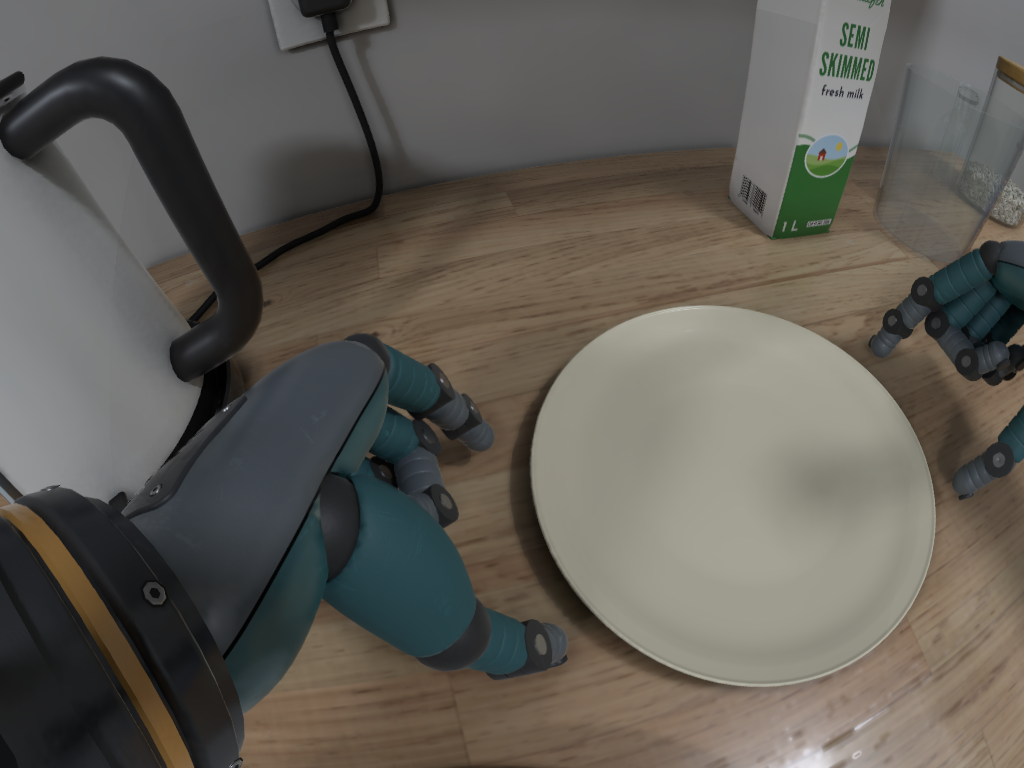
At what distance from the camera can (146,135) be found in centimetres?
13.5

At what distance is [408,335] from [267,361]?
9.2 cm

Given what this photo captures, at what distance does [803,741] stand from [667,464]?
0.456 feet

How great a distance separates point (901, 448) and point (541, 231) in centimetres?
27.5

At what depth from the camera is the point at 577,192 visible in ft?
1.30

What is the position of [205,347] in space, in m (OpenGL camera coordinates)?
(-0.146, 0.017, -0.214)

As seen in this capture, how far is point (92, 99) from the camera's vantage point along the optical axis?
0.12m

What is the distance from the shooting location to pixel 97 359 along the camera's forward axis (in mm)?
170

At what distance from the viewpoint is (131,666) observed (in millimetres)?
43

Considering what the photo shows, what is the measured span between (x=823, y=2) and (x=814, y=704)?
364 millimetres

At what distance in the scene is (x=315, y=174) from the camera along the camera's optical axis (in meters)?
0.39

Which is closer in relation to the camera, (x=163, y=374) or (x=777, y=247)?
(x=163, y=374)

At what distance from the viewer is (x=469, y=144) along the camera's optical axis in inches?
15.93

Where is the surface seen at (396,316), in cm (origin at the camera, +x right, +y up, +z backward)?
(-7.2, 4.2, -31.2)

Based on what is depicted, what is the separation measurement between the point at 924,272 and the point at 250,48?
1.827 ft

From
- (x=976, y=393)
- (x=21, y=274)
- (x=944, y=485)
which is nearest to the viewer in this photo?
(x=21, y=274)

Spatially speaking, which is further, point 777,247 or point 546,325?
point 777,247

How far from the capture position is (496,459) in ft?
0.79

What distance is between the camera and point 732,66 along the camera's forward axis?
388mm

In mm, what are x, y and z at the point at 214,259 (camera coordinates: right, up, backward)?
(-122, 51, -182)

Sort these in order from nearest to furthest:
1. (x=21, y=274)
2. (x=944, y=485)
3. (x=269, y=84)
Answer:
1. (x=21, y=274)
2. (x=944, y=485)
3. (x=269, y=84)

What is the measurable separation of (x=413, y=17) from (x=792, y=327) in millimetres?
339

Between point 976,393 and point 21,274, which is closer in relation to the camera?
point 21,274
